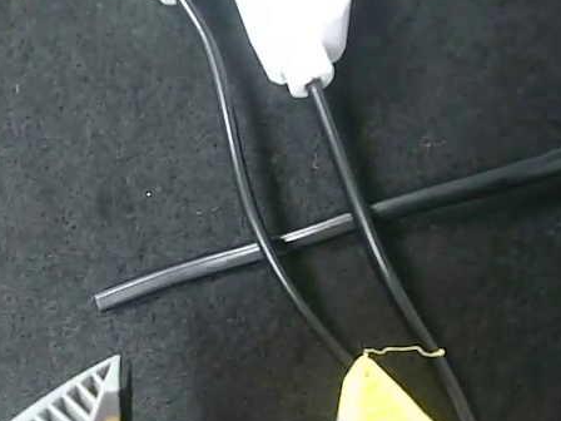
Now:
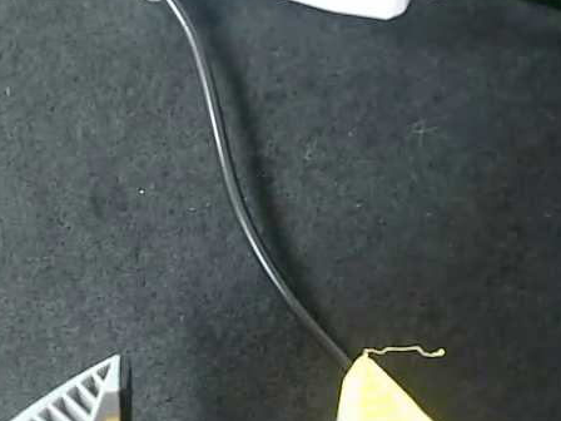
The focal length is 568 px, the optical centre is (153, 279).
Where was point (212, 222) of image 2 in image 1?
[218, 227]
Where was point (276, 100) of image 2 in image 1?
[285, 109]
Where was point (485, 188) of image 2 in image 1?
[489, 203]
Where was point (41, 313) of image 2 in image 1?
[43, 312]
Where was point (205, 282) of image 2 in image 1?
[209, 286]
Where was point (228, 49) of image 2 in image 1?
[239, 56]
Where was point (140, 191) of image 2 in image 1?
[147, 193]
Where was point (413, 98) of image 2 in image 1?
[422, 111]
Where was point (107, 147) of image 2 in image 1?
[115, 148]
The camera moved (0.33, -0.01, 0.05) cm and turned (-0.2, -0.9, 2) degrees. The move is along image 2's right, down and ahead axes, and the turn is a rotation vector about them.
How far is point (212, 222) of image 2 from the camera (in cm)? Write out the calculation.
Match in image 1: (218, 227)
Lens distortion: small
Without the rotation = (218, 227) rotated by (0.2, 0.9, -2) degrees = (225, 223)
Shift in x = 225 - 212 = 13 px
Pixels from centre = 225 - 153 = 72 px
Depth = (focal length × move right - pixels from centre × move ahead) / shift = (568 × 0.33 - 72 × 0.05) / 13 = (187.44 - 3.6) / 13 = 183.84 / 13 = 14.1 cm
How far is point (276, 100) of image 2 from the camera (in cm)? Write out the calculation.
Match in image 1: (285, 109)
Lens distortion: small
Without the rotation = (285, 109) rotated by (0.2, 0.9, -2) degrees = (288, 102)
Shift in x = 288 - 276 = 12 px
Pixels from centre = 288 - 153 = 135 px
Depth = (focal length × move right - pixels from centre × move ahead) / shift = (568 × 0.33 - 135 × 0.05) / 12 = (187.44 - 6.75) / 12 = 180.69 / 12 = 15.1 cm
